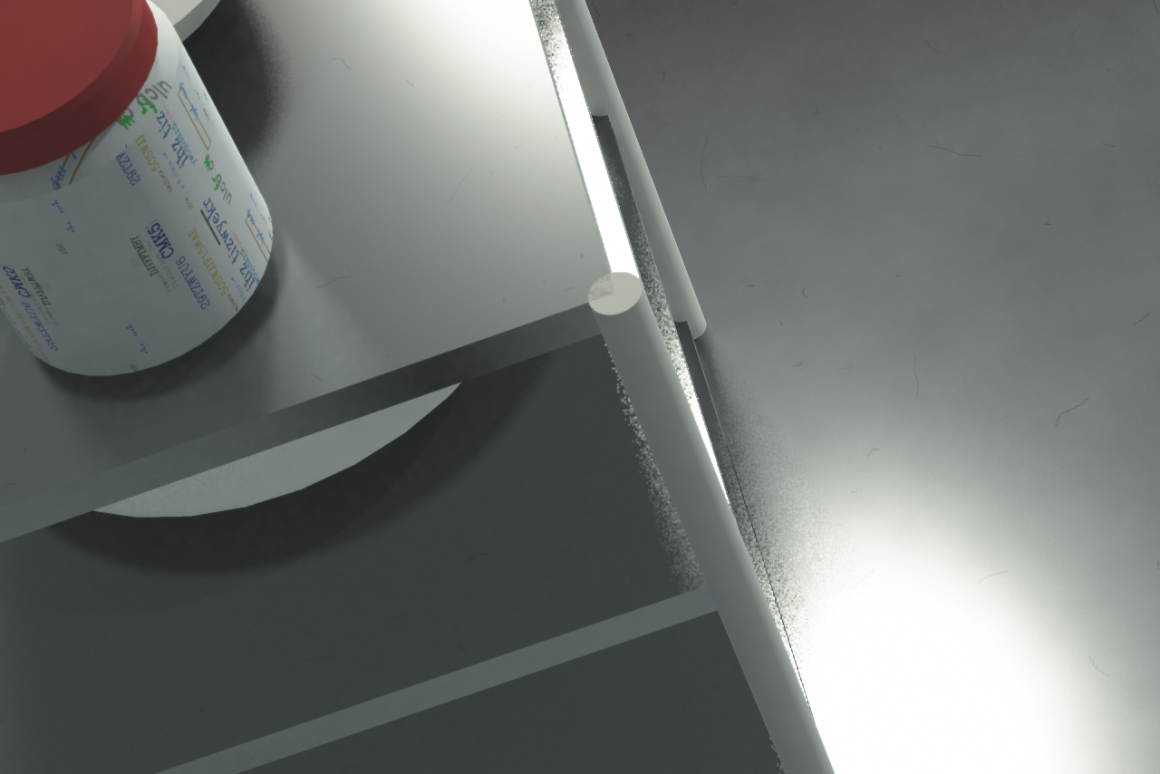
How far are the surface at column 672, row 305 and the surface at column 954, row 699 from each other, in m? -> 0.24
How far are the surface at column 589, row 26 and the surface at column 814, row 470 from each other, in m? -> 0.22
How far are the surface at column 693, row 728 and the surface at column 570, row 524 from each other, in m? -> 0.14
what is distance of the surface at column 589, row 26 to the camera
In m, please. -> 1.23
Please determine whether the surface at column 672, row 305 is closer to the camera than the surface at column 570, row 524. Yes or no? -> no
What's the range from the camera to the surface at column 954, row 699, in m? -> 1.21
